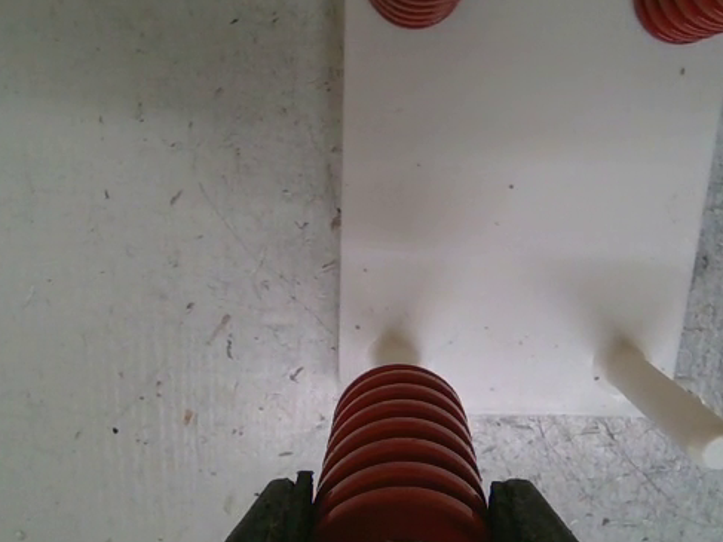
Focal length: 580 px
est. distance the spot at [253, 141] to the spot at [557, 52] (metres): 0.10
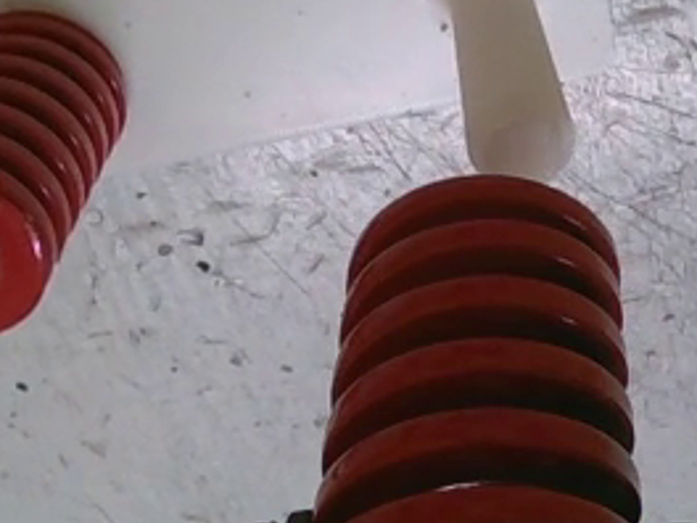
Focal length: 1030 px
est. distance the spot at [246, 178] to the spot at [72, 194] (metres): 0.06
